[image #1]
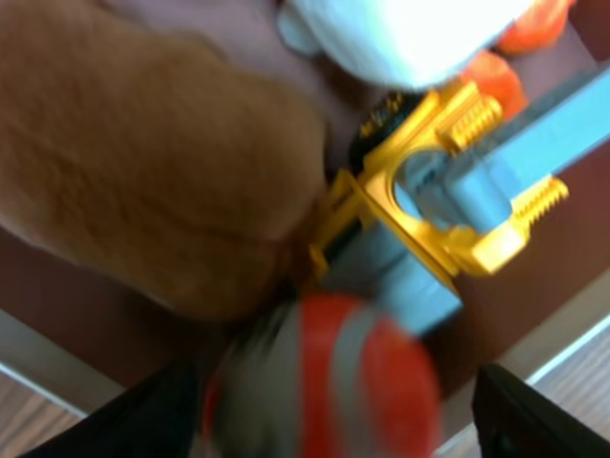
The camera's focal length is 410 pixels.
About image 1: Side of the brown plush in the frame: left.
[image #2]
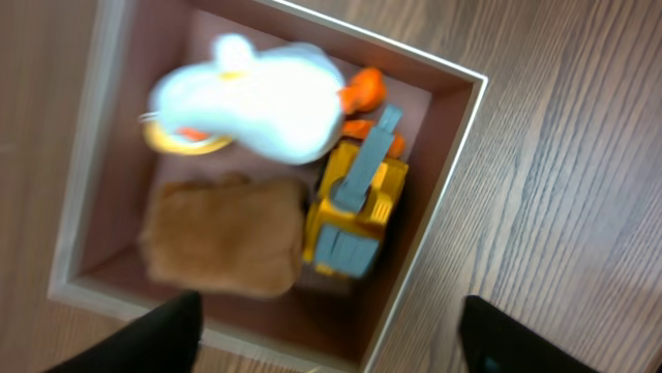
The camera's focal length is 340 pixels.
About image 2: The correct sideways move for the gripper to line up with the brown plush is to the left.
